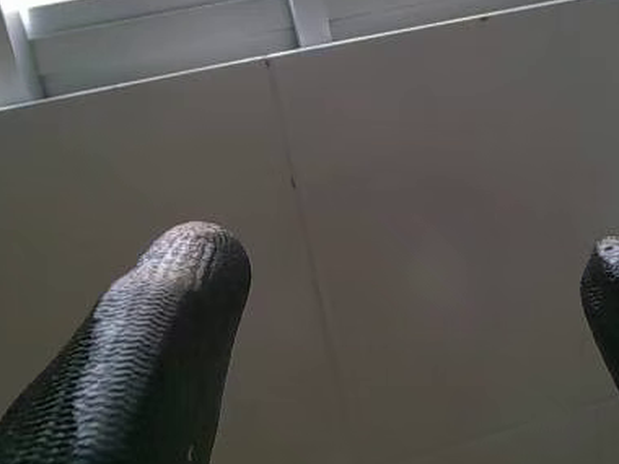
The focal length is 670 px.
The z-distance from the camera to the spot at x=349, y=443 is 38.9 centimetres.
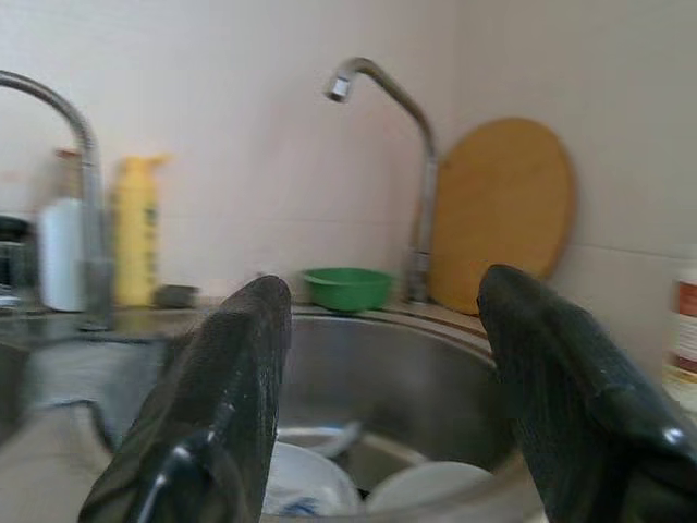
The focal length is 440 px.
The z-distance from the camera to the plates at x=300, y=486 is 48.2 centimetres.
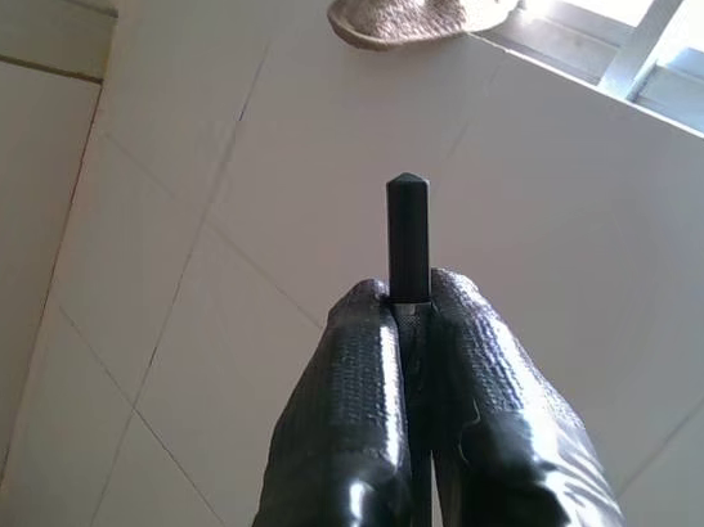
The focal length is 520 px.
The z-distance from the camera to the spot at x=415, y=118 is 35.1 centimetres.
